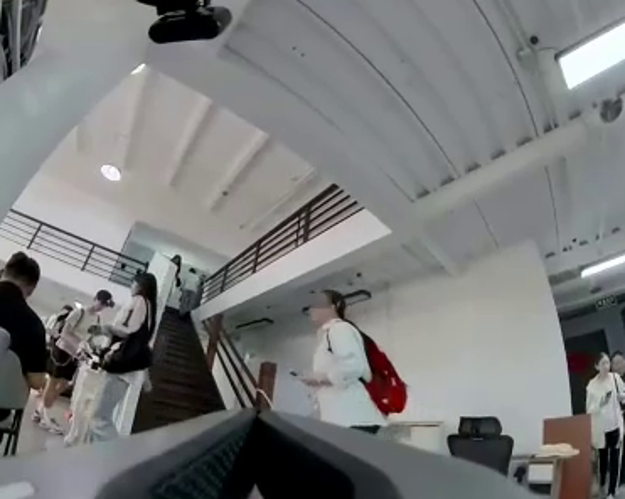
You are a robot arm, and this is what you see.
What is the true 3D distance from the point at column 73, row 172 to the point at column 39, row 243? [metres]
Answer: About 2.10 meters.
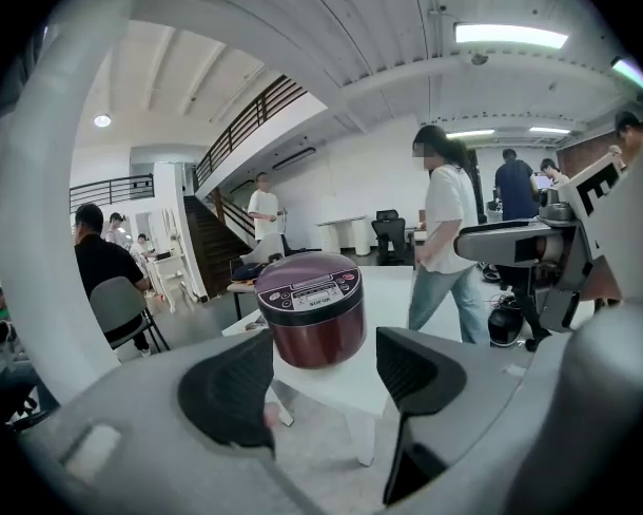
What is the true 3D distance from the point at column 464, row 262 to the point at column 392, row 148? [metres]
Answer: About 2.81 meters.
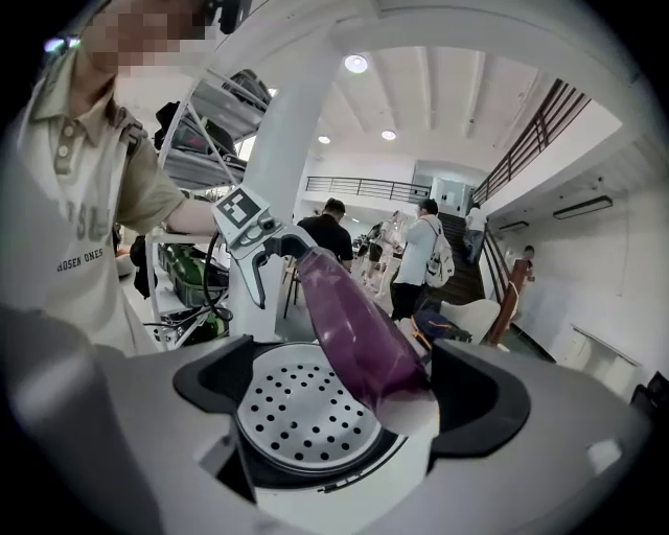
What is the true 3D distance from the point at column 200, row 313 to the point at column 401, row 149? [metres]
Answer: About 7.25 meters.
